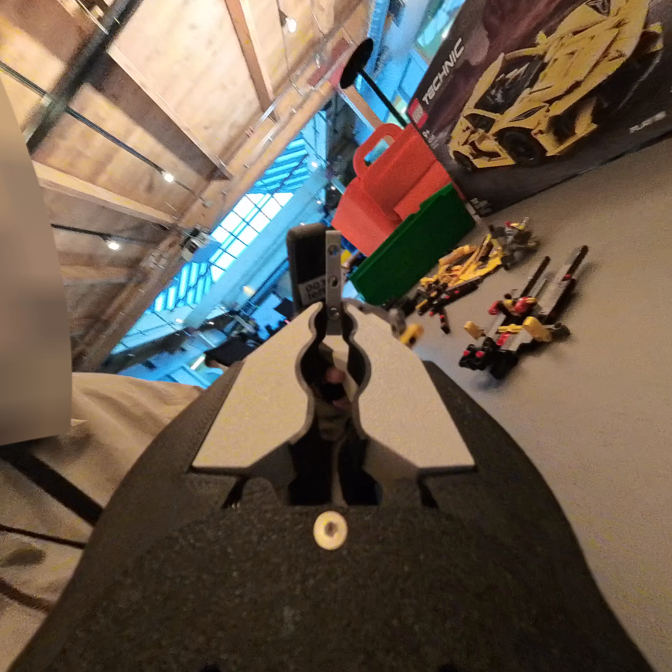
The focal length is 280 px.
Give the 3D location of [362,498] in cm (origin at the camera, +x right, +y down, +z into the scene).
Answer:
(2.3, 14.2, 24.6)

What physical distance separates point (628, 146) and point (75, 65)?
329.3 cm

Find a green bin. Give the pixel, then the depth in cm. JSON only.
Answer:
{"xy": [414, 250], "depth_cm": 60.0}

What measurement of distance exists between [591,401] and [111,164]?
4550 millimetres

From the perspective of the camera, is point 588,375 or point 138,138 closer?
point 588,375

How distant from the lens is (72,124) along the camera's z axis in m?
2.622

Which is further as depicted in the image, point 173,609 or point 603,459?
point 603,459

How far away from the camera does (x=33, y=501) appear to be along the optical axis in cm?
26.1

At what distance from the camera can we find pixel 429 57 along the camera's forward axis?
183.18 inches

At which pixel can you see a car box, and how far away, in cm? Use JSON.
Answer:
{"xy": [545, 91], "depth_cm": 34.8}

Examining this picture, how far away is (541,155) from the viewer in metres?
0.406

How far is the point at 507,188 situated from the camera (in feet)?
1.606

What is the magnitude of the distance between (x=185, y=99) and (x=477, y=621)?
15.404ft

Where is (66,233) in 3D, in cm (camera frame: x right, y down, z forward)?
(-322.7, -122.1, 337.4)

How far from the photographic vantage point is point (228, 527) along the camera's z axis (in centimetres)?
5.0

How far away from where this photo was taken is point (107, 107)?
274.4cm

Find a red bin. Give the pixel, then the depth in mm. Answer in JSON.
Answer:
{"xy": [385, 188], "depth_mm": 770}

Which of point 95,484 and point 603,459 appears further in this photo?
point 95,484

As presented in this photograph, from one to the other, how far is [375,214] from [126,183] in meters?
4.204

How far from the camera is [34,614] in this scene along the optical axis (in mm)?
208
